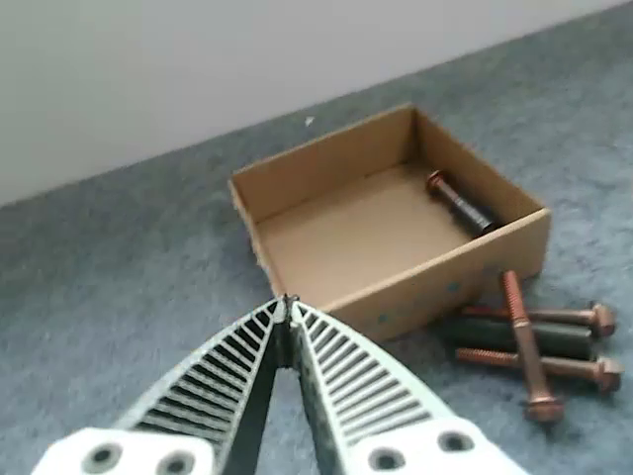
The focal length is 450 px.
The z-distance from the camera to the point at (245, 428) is 89 mm.
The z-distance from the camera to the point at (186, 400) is 88 mm.
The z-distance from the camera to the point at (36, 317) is 354 mm.
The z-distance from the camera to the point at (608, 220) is 284 mm.
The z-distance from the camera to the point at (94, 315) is 339 mm.
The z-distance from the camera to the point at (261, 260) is 260 mm.
